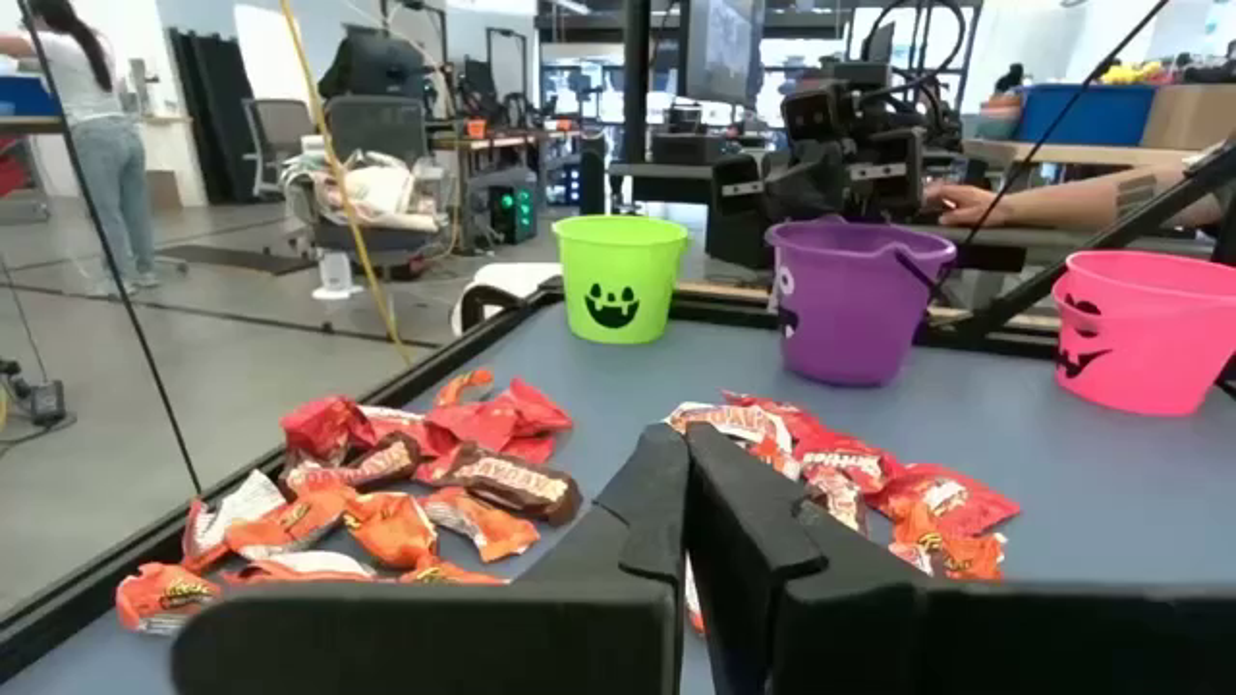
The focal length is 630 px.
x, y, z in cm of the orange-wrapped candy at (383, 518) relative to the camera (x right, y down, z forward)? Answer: (-13.2, 9.1, 34.5)
